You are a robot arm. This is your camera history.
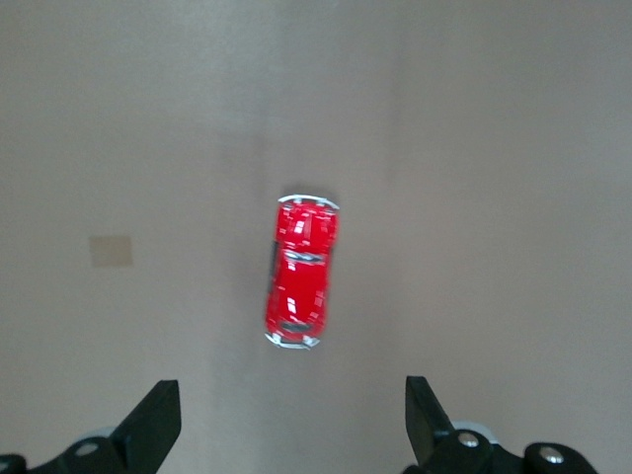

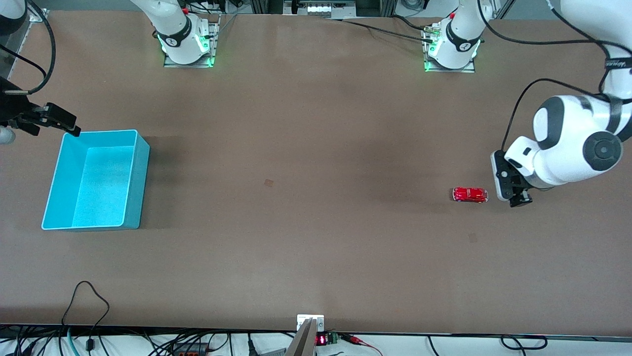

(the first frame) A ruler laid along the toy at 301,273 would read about 12 centimetres.
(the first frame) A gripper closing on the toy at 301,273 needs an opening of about 4 centimetres.
